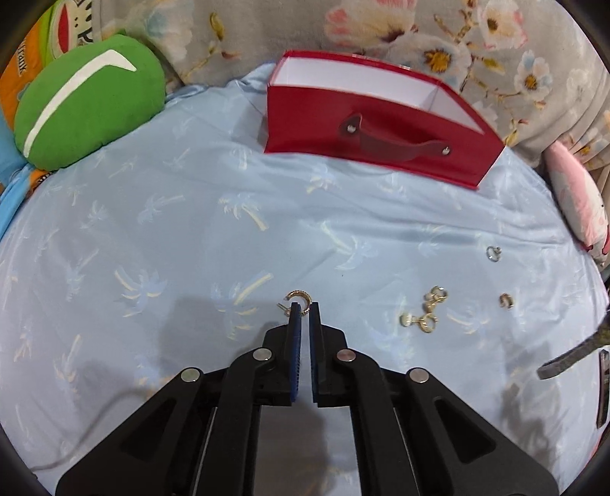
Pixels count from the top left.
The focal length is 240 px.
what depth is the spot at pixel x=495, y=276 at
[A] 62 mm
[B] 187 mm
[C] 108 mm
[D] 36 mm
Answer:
[B] 187 mm
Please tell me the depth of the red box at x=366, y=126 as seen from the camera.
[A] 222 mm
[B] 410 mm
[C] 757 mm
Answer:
[A] 222 mm
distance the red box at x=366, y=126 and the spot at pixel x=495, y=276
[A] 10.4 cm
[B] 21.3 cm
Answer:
[B] 21.3 cm
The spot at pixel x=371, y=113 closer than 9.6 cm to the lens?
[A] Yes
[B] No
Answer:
[B] No
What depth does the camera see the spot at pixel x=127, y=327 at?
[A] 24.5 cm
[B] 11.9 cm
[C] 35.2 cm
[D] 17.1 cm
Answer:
[B] 11.9 cm
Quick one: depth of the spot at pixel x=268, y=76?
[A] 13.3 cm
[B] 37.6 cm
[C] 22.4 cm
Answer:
[B] 37.6 cm
